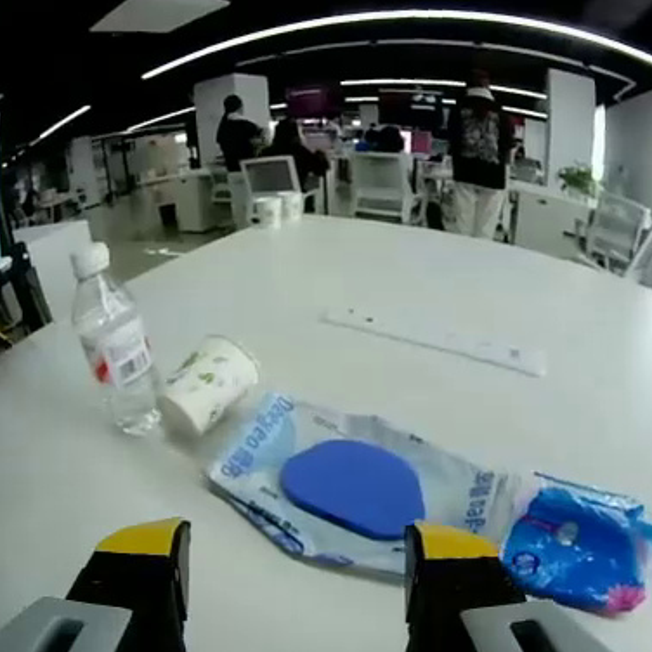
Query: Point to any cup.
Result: [208, 384]
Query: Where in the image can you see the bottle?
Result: [113, 345]
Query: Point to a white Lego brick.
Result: not in view
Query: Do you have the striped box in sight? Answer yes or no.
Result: no
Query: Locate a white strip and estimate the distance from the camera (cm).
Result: [432, 340], 43.2 centimeters
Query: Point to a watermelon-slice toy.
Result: not in the image
